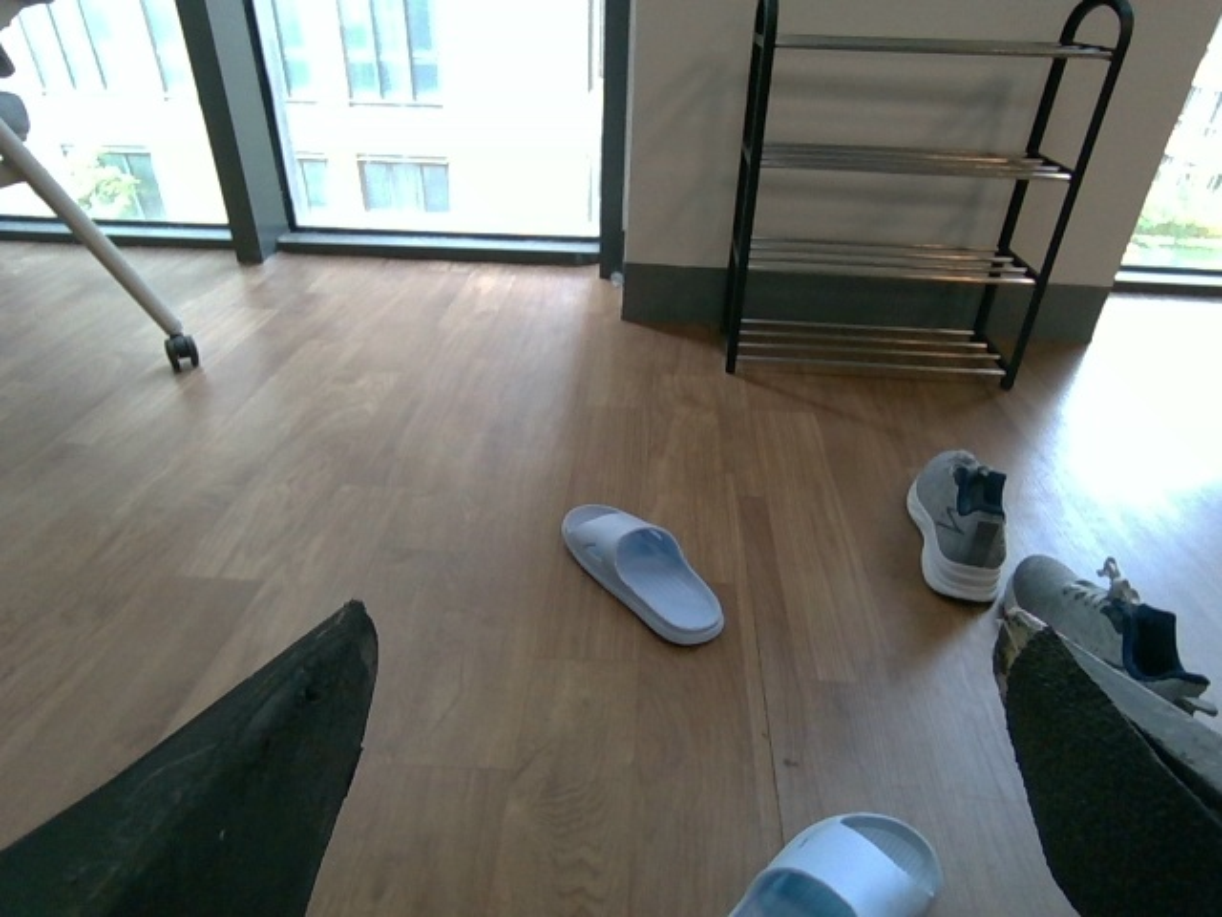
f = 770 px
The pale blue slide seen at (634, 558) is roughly 9 cm across.
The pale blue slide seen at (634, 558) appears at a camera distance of 82 cm.
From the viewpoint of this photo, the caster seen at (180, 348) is 131 cm away.
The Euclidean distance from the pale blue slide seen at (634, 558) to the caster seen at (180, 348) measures 96 cm.
